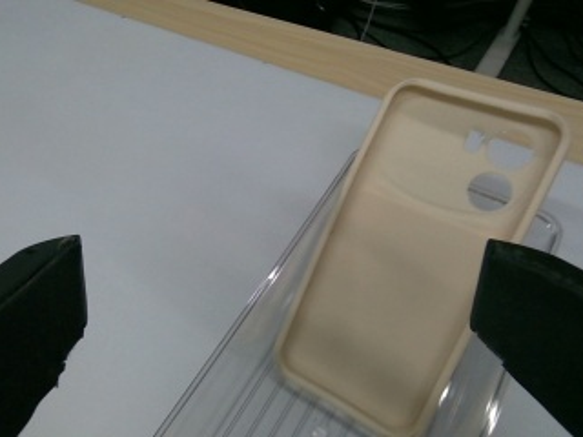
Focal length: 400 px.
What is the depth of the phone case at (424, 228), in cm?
20.0
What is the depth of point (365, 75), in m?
0.339
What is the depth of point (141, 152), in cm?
33.1
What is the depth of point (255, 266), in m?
0.260
